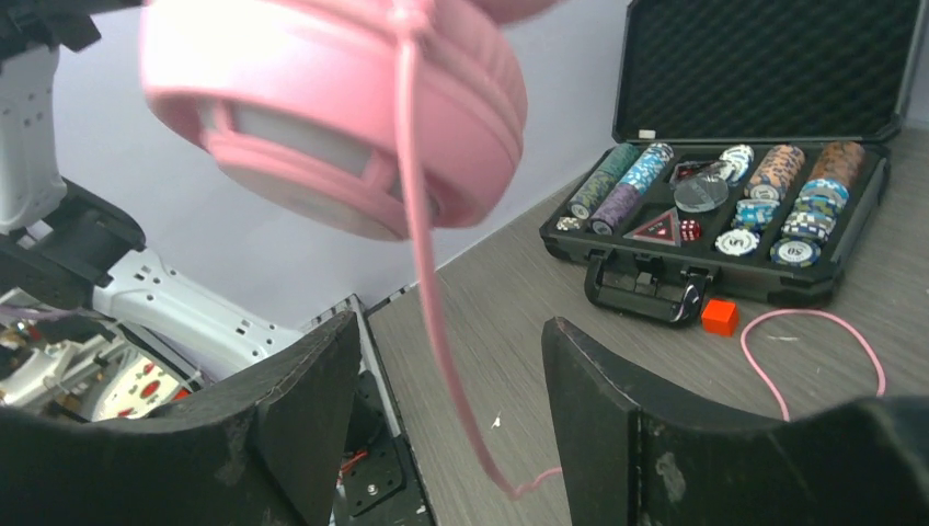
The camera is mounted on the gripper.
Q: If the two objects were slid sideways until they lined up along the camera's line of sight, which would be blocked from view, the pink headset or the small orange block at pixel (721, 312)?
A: the small orange block
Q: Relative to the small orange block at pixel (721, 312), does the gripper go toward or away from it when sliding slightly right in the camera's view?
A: toward
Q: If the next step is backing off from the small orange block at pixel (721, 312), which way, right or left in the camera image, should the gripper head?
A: left
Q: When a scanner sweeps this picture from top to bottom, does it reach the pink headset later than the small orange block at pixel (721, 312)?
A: no
